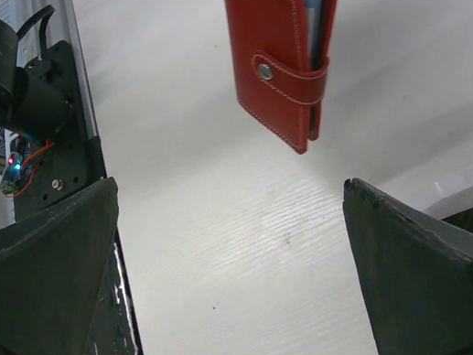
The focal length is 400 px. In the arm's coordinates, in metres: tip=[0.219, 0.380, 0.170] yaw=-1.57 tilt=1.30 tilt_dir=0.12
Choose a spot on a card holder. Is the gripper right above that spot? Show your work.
Card holder: pixel (279, 76)
Spot straight below the gripper: (315, 242)
Offset right in the picture ≈ 0.011 m (measured parallel to the ground, though from here the point appears left of the landing spot)
Offset up in the picture ≈ 0.068 m
Picture right, in the arm's axes = (cos(yaw), sin(yaw)) = (cos(-1.57), sin(-1.57)) = (0.001, -1.000)
Picture up, in the arm's axes = (-sin(yaw), cos(yaw)) = (1.000, 0.001)
Move = offset right × picture right + offset up × picture up = 0.011 × (0.001, -1.000) + 0.068 × (1.000, 0.001) = (0.068, -0.011) m
Goal = tip + move = (0.219, 0.380) + (0.068, -0.011) = (0.287, 0.369) m
Distance to move = √(0.068² + (-0.011)²) = 0.069 m
Lined up (within 0.02 m)? 0.069 ≥ 0.02, so no
